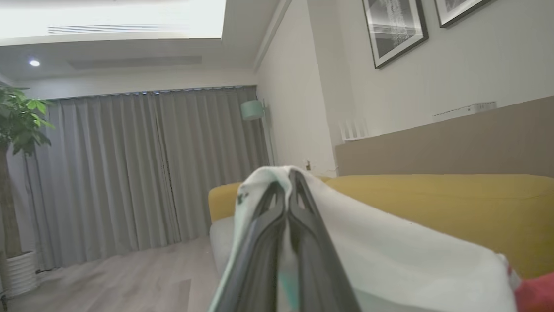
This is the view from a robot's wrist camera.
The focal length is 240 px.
Input: So how far away from us is point 23,144 in this picture?
A) 1.07 meters B) 0.52 meters C) 0.25 meters D) 2.21 meters
Output: D
Input: So how far away from us is point 199,69 in this picture?
A) 1.68 meters B) 3.43 meters C) 7.02 meters
Output: B
Input: So how far away from us is point 53,133 in this picture?
A) 2.93 meters B) 1.64 meters
Output: A
Input: So how far away from us is point 185,83 in this picture?
A) 15.73 meters B) 3.36 meters C) 7.27 meters
Output: B
Input: So how far away from us is point 286,96 in this picture?
A) 2.57 meters B) 4.88 meters
Output: A
Input: So how far away from us is point 390,135 in this picture?
A) 1.88 meters B) 2.79 meters C) 1.27 meters D) 4.13 meters
Output: C
